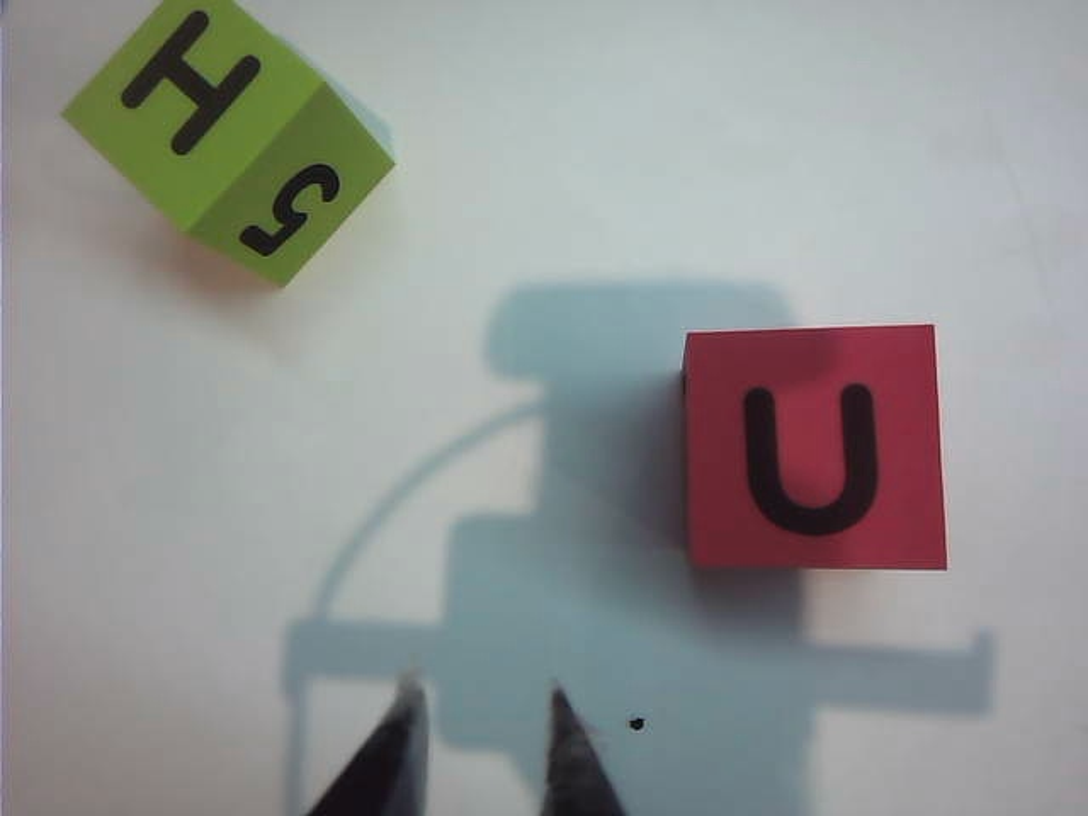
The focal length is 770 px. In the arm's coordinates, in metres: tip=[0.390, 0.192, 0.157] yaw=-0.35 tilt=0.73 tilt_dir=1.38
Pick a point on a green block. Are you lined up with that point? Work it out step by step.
Green block: pixel (228, 131)
Where the gripper would land if it went straight down: (588, 615)
Gap right in the picture ≈ -0.083 m
Gap up in the picture ≈ 0.118 m
Picture right, in the arm's axes = (cos(yaw), sin(yaw)) = (cos(-0.35), sin(-0.35)) = (0.939, -0.343)
Picture up, in the arm's axes = (-sin(yaw), cos(yaw)) = (0.343, 0.939)
Move = gap right × picture right + gap up × picture up = -0.083 × (0.939, -0.343) + 0.118 × (0.343, 0.939) = (-0.037, 0.139) m
Target = tip + move = (0.390, 0.192) + (-0.037, 0.139) = (0.353, 0.331) m
Distance to move = √((-0.037)² + 0.139²) = 0.144 m
Lined up (within 0.02 m)? 0.144 ≥ 0.02, so no
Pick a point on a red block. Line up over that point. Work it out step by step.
Red block: pixel (813, 425)
Where the gripper would land if it went straight down: (588, 615)
Gap right in the picture ≈ 0.052 m
Gap up in the picture ≈ 0.046 m
Picture right, in the arm's axes = (cos(yaw), sin(yaw)) = (cos(-0.35), sin(-0.35)) = (0.939, -0.343)
Picture up, in the arm's axes = (-sin(yaw), cos(yaw)) = (0.343, 0.939)
Move = gap right × picture right + gap up × picture up = 0.052 × (0.939, -0.343) + 0.046 × (0.343, 0.939) = (0.065, 0.025) m
Target = tip + move = (0.390, 0.192) + (0.065, 0.025) = (0.455, 0.217) m
Distance to move = √(0.065² + 0.025²) = 0.070 m
Already lined up (within 0.02 m)? 0.070 ≥ 0.02, so no
